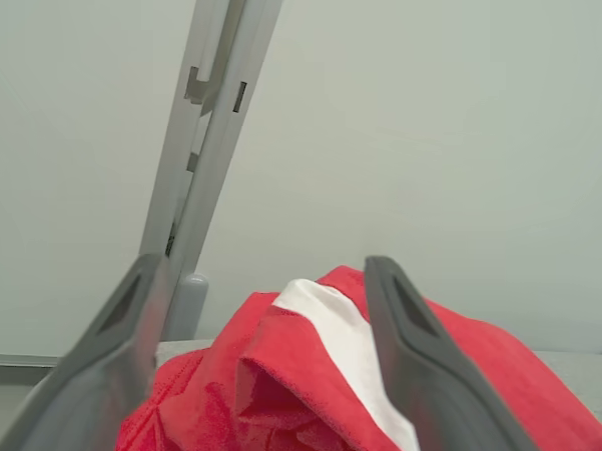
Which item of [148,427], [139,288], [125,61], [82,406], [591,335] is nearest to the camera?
[82,406]

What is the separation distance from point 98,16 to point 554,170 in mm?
650

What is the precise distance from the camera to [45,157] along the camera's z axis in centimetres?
50.3

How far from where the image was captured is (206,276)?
65.5cm

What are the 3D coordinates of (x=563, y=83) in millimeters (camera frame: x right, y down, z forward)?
(342, -186, 680)

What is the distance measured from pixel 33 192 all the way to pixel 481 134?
563mm

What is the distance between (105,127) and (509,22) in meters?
0.48

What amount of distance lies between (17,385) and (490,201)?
72.8cm

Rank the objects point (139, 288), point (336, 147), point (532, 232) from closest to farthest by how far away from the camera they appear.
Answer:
1. point (139, 288)
2. point (336, 147)
3. point (532, 232)

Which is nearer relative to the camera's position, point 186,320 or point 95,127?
point 95,127

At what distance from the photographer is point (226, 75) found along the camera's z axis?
53.2 centimetres

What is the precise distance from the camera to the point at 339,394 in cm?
20.6

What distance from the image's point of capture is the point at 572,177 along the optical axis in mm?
778

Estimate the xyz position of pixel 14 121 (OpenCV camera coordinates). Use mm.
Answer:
(-292, -107, 474)

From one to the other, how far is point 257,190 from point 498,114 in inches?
13.02

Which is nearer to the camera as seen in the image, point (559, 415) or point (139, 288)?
point (139, 288)

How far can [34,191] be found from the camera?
516 mm

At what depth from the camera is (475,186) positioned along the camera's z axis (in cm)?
72.5

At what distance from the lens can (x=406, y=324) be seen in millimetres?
89

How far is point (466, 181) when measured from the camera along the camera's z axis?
0.71 meters

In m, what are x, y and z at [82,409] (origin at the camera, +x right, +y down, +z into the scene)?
(-0.032, 0.027, 0.069)

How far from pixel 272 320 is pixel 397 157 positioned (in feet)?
1.54
